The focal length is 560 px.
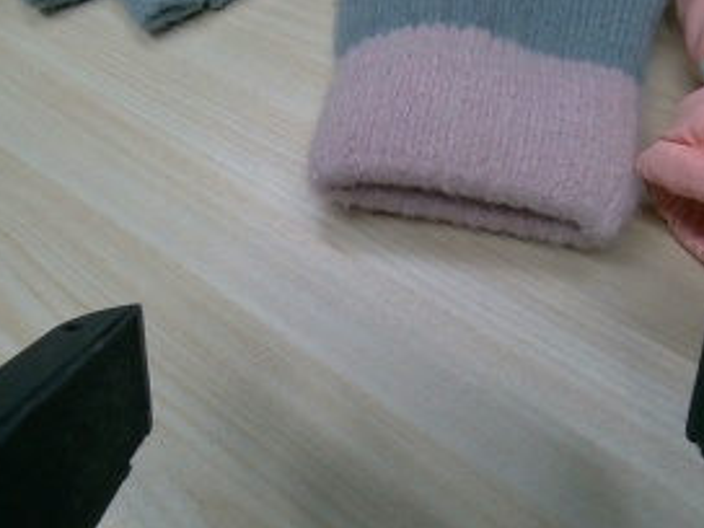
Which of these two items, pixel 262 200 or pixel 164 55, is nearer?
pixel 262 200

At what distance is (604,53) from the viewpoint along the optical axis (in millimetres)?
154

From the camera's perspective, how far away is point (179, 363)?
136mm

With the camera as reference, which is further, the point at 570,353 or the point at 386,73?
the point at 386,73

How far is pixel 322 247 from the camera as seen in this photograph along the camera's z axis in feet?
0.487

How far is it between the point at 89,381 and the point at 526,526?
8.7cm

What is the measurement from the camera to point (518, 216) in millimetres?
139

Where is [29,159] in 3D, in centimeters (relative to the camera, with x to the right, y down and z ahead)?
(-9.8, -3.2, 17.4)

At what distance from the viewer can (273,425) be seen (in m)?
0.126

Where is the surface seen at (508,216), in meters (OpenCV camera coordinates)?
(0.039, -0.012, 0.139)

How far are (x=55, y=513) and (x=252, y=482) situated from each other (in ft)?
0.197

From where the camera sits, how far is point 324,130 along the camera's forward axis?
0.145 meters

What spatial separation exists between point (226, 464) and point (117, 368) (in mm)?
52

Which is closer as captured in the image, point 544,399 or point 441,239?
point 544,399

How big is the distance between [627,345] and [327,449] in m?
0.072

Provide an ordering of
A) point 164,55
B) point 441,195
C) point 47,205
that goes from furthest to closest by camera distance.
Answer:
point 164,55, point 47,205, point 441,195

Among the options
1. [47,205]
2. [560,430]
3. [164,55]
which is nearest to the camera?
[560,430]

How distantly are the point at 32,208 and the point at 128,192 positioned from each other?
0.028 m

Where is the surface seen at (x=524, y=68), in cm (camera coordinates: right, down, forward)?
(4.6, -5.2, 14.9)

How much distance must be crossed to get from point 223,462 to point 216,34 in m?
0.142

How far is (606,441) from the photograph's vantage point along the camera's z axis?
11.7cm

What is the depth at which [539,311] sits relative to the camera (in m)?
0.133

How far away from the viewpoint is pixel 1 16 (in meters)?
0.211
